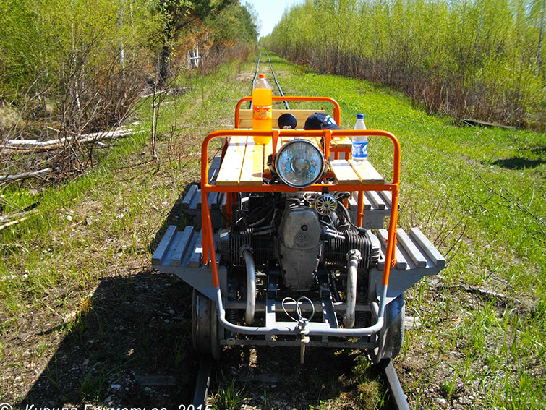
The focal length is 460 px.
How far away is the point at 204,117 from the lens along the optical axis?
1256 centimetres

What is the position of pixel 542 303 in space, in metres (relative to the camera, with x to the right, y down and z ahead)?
(2.44, 0.89, 4.14)

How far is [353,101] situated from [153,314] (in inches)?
546

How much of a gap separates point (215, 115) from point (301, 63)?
28.8 meters

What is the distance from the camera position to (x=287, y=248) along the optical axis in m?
3.18

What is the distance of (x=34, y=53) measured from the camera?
844cm

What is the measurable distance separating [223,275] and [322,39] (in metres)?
34.4

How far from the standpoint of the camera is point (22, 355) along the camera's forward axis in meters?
3.54

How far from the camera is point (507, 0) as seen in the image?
16216 mm

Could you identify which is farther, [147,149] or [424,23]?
[424,23]

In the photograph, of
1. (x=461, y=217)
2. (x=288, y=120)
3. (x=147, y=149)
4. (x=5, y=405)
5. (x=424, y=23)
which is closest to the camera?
(x=5, y=405)

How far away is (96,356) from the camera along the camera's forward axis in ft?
11.5

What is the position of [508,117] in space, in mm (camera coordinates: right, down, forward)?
(7519, -2790, 14679)

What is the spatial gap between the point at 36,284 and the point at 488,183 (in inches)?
264

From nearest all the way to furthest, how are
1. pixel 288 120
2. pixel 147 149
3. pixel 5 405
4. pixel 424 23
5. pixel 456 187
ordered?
pixel 5 405 < pixel 288 120 < pixel 456 187 < pixel 147 149 < pixel 424 23

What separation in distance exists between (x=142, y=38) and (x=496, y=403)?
1131cm

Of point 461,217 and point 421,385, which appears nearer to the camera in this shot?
point 421,385

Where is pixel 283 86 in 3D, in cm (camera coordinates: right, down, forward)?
(46, -537, 2100)

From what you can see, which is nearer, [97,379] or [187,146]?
[97,379]

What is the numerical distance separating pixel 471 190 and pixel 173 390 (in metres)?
5.72

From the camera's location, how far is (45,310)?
4.08m

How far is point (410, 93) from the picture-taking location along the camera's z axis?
61.8ft

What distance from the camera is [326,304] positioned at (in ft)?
10.8
